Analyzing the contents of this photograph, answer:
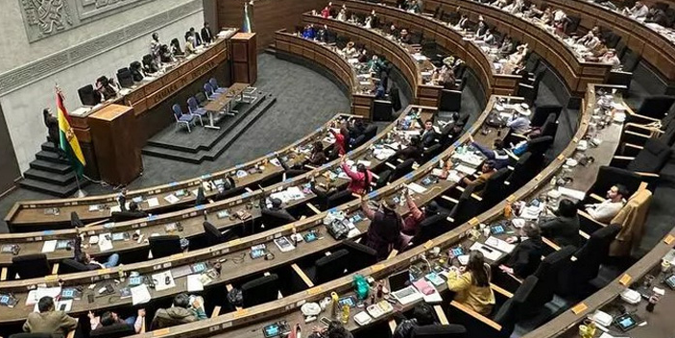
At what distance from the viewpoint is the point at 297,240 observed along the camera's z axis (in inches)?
244

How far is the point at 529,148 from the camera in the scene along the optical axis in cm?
812

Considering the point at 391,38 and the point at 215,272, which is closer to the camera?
the point at 215,272

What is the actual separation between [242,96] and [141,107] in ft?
10.4

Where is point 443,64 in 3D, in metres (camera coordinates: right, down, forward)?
(2.45, -2.62, 12.83)

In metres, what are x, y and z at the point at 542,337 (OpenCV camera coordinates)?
(1.61, 1.38, 4.59)

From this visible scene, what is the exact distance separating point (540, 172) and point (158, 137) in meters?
7.77

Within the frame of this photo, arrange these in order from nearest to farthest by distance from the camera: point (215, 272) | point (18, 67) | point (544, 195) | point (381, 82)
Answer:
point (215, 272) → point (544, 195) → point (18, 67) → point (381, 82)

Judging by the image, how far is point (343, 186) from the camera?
7.73m

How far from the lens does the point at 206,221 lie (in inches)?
252

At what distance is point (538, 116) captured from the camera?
965cm

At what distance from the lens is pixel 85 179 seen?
931 centimetres

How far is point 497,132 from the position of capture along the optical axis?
29.9 ft

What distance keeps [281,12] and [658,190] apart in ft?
42.8

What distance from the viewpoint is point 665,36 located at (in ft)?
34.6

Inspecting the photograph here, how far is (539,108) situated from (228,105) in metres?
6.63

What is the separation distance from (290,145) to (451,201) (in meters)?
4.12

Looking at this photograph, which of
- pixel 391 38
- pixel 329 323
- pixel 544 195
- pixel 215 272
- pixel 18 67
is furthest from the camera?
pixel 391 38

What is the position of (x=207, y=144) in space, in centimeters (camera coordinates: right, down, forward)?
(-297, -55, 1061)

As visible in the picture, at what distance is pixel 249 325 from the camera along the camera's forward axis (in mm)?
4645

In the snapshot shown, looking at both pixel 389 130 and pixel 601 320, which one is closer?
pixel 601 320

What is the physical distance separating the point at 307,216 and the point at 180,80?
6.41 meters

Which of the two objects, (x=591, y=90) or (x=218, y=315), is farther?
(x=591, y=90)
